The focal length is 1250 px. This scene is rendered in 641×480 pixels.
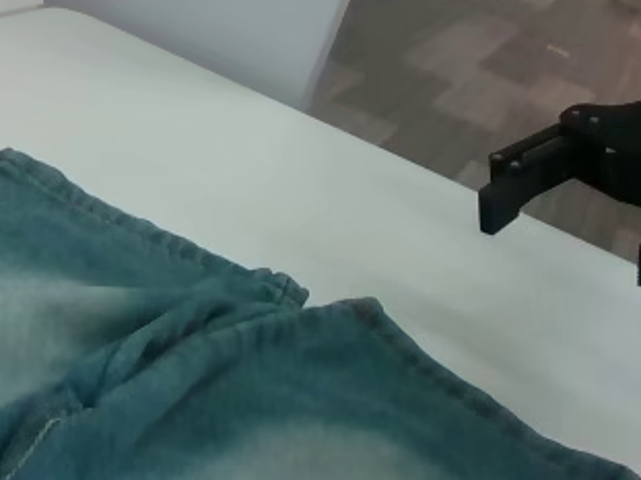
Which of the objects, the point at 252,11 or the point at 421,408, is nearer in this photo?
the point at 421,408

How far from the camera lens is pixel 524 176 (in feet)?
1.688

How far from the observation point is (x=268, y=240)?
69.0 cm

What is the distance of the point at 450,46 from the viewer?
5082 millimetres

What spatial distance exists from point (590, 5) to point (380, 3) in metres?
2.122

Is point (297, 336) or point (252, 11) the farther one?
point (252, 11)

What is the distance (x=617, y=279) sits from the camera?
0.843 metres

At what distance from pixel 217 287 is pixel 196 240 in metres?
0.071

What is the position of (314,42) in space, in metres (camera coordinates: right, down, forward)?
(-0.005, -0.149, 0.963)

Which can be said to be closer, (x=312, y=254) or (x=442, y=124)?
(x=312, y=254)

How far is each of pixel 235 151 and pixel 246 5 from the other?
0.675 ft

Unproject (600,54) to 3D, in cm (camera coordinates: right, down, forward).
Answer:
(126.7, -84.3, 600.6)

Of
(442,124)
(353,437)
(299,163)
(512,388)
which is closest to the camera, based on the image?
(353,437)

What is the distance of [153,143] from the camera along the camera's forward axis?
764mm

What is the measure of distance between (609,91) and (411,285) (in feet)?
15.878

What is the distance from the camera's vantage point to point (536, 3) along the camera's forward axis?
657.7 centimetres

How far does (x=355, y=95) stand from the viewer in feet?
13.078

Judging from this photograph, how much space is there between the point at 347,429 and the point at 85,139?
0.928 ft

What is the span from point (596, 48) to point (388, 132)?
2.633m

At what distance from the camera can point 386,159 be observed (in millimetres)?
899

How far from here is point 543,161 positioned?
0.521 m

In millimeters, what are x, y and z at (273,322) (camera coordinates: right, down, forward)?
(-21, 38, 571)

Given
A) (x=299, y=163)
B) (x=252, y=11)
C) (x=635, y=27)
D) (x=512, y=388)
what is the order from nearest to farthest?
(x=512, y=388) < (x=299, y=163) < (x=252, y=11) < (x=635, y=27)
